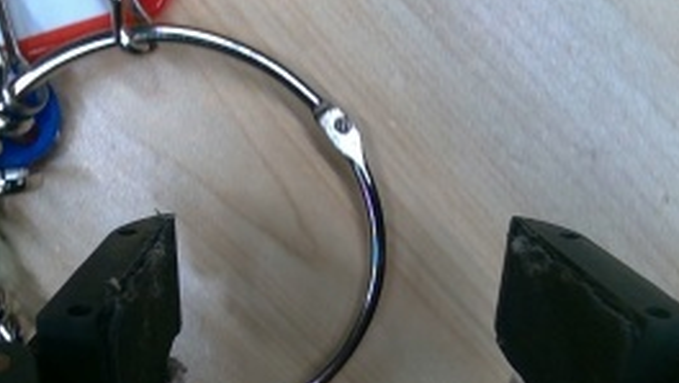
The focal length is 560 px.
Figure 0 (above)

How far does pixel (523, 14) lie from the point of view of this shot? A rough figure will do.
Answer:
12 centimeters
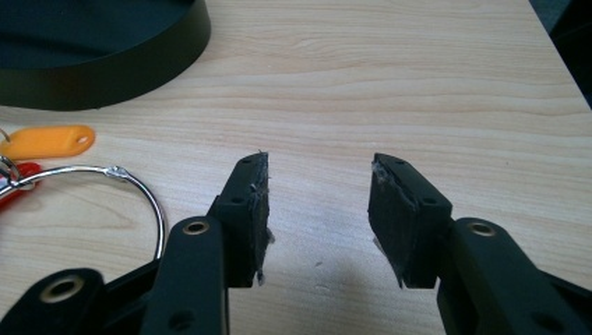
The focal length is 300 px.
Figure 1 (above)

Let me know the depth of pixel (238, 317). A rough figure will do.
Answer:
11 centimeters
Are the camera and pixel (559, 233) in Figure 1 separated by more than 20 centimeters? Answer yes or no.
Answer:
No
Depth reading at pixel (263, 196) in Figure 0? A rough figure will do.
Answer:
12 centimeters
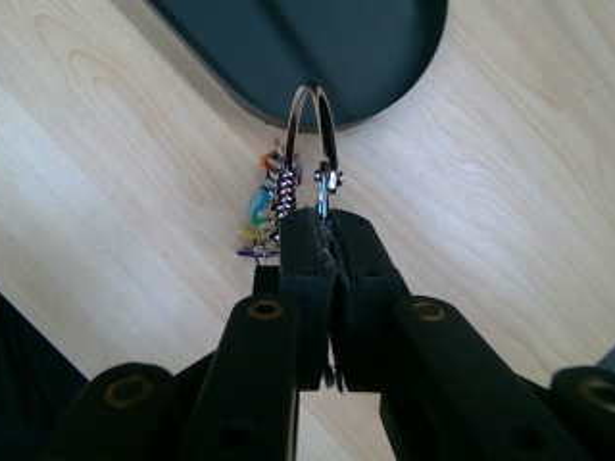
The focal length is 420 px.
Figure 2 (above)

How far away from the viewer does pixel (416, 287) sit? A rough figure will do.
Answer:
29 centimeters
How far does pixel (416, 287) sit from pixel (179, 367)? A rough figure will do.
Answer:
17 centimeters
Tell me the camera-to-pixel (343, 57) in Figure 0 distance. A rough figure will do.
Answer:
12 centimeters
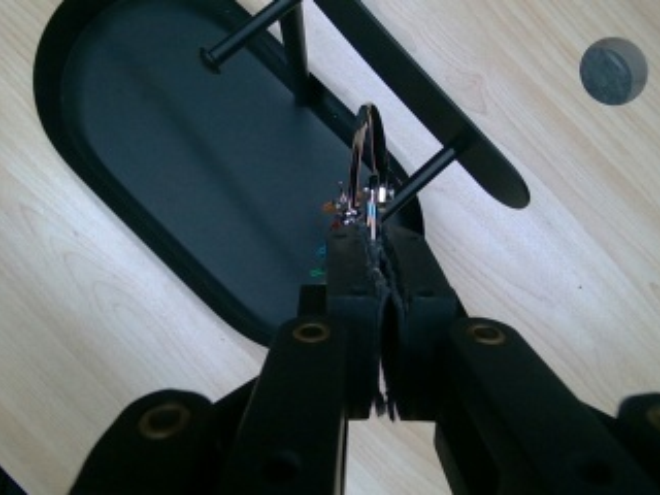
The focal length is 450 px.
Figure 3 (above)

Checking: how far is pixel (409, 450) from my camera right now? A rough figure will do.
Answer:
32 centimeters
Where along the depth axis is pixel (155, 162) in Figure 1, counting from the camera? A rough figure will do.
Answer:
16 centimeters
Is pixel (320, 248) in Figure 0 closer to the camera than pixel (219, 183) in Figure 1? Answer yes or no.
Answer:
Yes
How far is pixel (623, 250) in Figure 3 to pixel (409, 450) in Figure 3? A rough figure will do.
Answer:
21 centimeters
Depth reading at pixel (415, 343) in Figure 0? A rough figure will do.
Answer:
13 centimeters
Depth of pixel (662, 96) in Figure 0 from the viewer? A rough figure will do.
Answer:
12 centimeters
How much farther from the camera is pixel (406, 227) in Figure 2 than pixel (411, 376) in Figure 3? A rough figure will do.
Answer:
21 centimeters
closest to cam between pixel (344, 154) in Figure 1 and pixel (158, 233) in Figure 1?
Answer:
Pixel (158, 233) in Figure 1
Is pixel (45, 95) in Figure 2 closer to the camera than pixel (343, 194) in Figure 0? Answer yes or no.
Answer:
No
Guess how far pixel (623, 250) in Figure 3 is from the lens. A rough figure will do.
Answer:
32 centimeters
